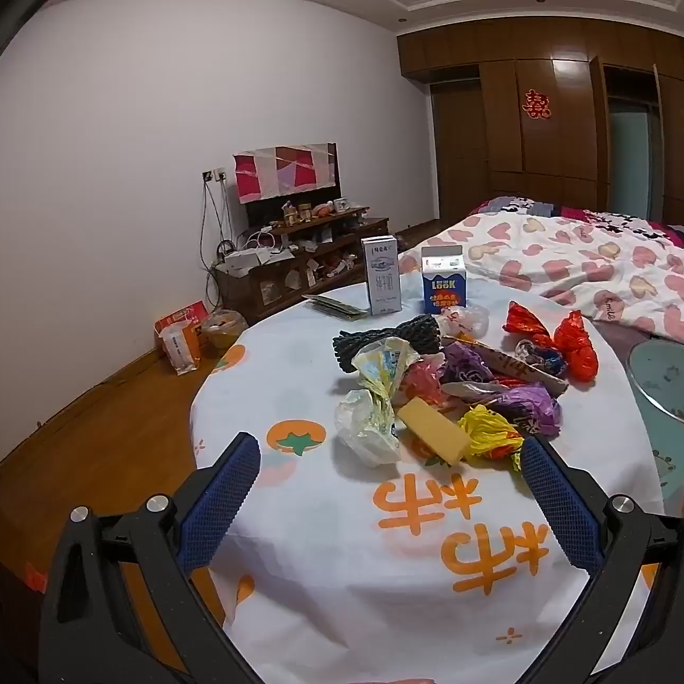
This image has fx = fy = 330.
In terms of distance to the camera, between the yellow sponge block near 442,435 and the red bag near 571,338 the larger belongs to the red bag.
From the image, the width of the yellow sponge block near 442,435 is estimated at 1.2 inches.
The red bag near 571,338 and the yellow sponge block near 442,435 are 8.5 inches apart.
